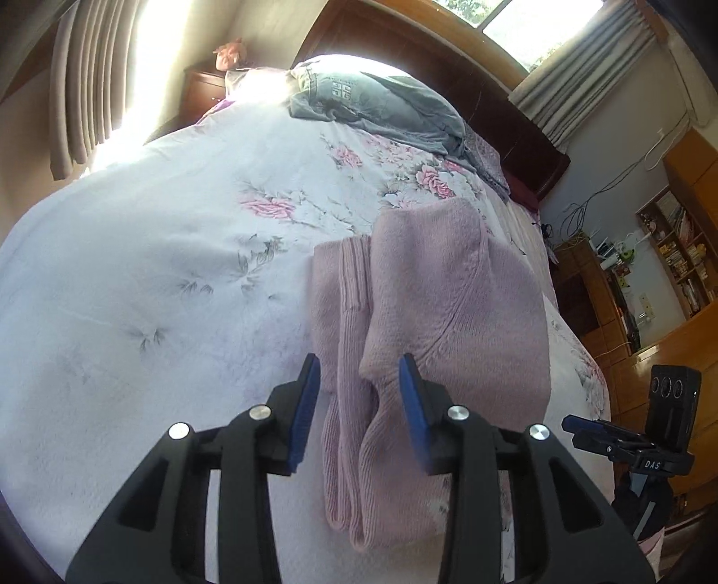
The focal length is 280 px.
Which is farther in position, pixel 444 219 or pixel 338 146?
pixel 338 146

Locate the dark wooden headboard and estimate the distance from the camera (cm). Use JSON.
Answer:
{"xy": [449, 68], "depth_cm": 106.2}

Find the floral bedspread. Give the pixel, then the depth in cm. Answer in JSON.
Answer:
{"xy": [156, 270], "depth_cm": 21.4}

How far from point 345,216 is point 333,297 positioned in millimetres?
360

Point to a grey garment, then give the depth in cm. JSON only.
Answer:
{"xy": [382, 103], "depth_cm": 84.2}

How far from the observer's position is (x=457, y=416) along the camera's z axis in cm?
7.4

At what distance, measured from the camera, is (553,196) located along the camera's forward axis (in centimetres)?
166.7

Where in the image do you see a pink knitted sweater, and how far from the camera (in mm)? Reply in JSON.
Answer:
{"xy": [449, 306], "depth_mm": 204}

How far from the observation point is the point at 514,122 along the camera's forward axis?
123.3 cm

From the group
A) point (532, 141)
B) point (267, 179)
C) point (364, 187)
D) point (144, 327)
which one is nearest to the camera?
point (144, 327)

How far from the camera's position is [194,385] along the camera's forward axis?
18.1 centimetres

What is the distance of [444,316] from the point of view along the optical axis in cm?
20.0

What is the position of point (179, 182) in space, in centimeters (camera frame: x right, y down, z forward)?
(-29.1, -18.1, 34.6)

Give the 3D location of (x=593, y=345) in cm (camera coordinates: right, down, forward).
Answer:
(174.3, 37.3, 150.5)

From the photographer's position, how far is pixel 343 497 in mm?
157

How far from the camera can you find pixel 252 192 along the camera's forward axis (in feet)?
1.430

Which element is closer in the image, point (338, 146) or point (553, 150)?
point (338, 146)

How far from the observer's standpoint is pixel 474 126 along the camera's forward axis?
129.8 centimetres

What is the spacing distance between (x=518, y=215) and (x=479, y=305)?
133.8 cm

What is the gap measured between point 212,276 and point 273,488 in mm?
198
